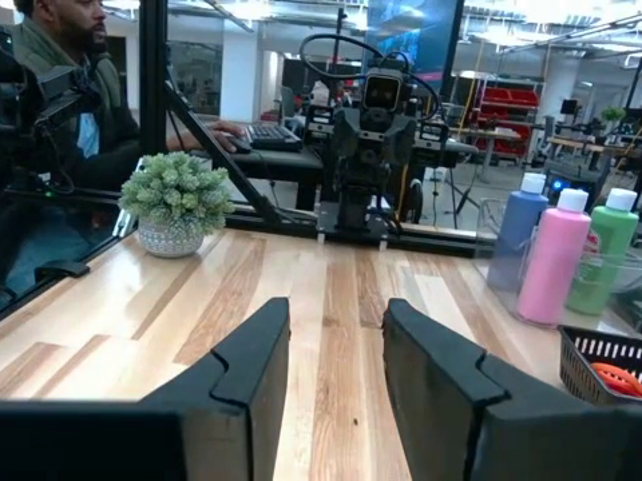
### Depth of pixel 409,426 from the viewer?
Approx. 3.4 inches

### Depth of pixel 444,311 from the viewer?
Approx. 22.1 inches

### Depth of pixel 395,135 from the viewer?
Approx. 21.1 inches

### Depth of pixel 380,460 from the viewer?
Approx. 12.5 inches

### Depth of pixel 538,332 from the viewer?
Approx. 21.4 inches

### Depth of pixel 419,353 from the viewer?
Approx. 3.1 inches

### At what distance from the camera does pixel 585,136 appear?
Approx. 178.2 inches

